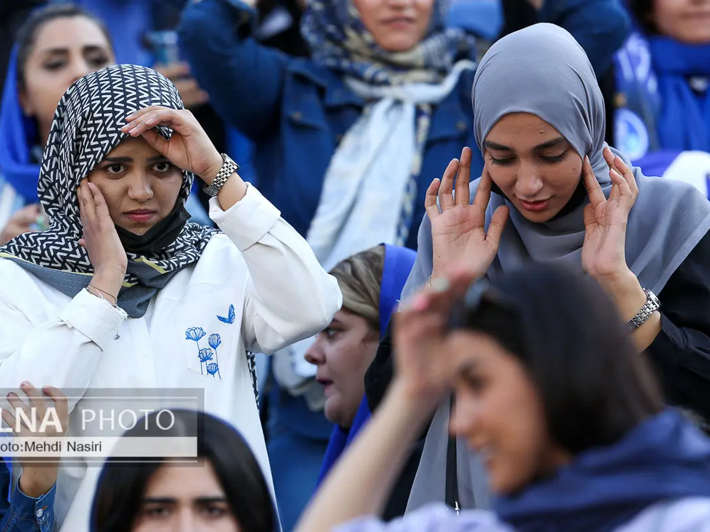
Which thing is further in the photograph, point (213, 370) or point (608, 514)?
point (213, 370)

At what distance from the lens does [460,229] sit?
6791mm

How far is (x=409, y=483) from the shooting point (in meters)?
6.96

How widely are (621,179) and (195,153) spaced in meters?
1.08

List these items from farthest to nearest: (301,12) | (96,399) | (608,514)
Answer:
(301,12) → (96,399) → (608,514)

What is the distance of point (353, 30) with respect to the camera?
10.1 meters

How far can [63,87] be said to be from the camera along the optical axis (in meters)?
10.3

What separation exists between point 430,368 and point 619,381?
36cm

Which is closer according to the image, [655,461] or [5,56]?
[655,461]

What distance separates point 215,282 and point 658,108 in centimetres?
440

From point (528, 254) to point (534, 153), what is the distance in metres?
0.38

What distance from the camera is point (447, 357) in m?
4.10

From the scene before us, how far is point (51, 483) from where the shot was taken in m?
5.99

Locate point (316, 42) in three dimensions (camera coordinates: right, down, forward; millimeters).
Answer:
(-153, -888, 10218)

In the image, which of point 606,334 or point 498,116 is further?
point 498,116

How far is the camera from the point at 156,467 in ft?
17.3

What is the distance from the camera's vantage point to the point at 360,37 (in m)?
10.1

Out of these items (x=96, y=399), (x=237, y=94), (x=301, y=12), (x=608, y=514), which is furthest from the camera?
(x=301, y=12)

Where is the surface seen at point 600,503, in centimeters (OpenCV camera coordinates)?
(37, 36, 386)

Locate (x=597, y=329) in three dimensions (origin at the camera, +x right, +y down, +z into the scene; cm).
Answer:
(37, 10, 394)

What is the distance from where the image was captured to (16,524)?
19.6ft

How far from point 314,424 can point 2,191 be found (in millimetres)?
1917

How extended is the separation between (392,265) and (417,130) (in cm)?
176
